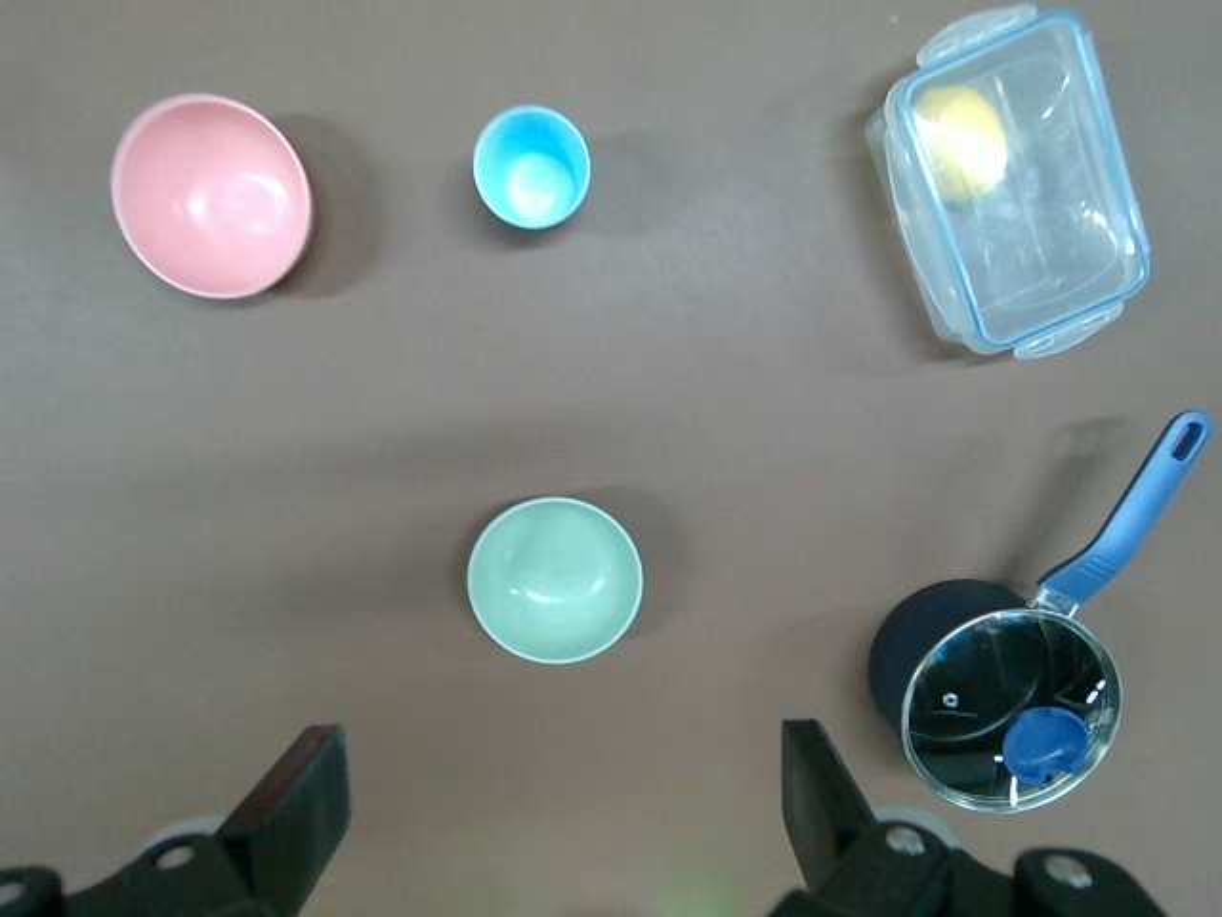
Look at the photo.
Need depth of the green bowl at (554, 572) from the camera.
The camera is 61.6 centimetres from the green bowl at (554, 572).
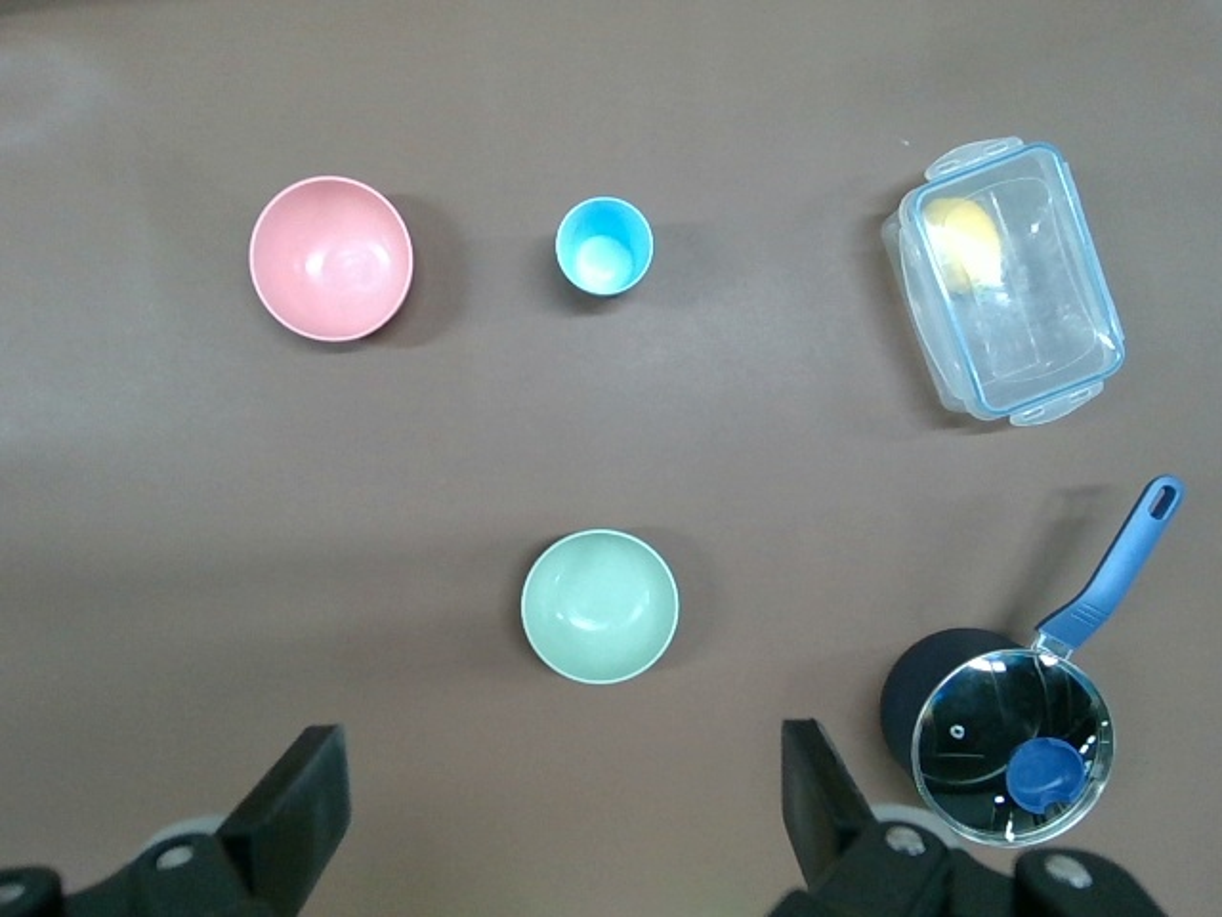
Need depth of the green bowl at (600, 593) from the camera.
The camera is 67.7 centimetres from the green bowl at (600, 593).
